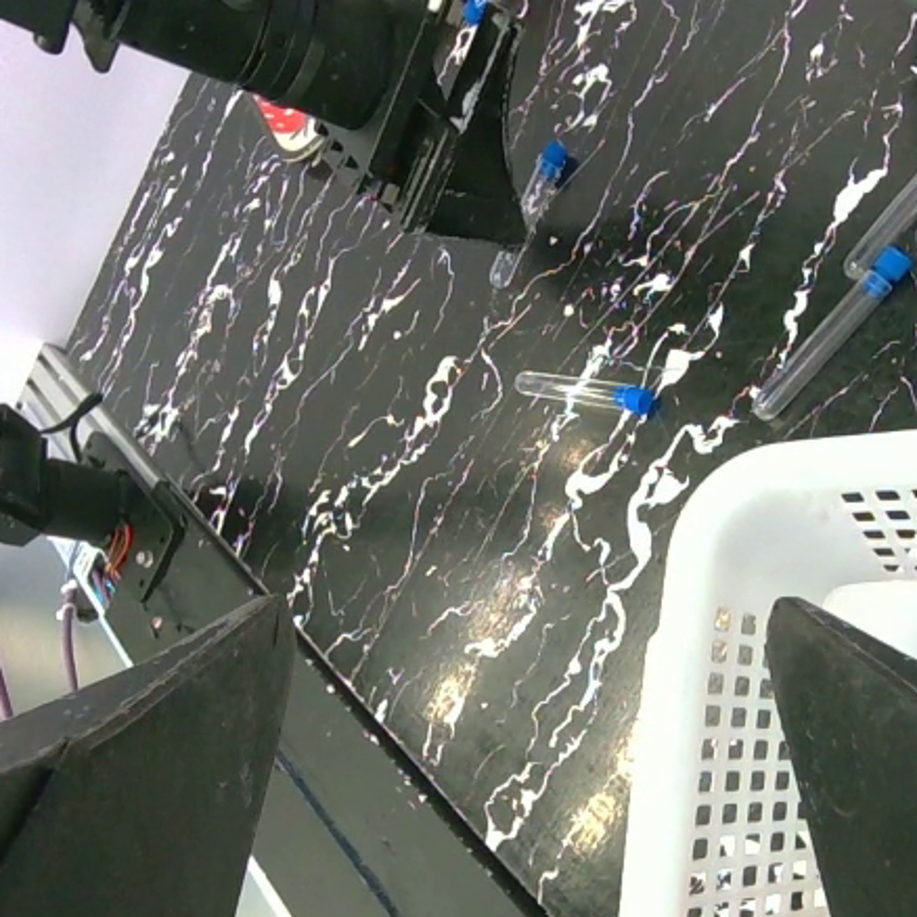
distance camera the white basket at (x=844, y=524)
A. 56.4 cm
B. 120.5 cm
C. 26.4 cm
C.

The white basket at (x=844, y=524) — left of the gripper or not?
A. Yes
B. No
B.

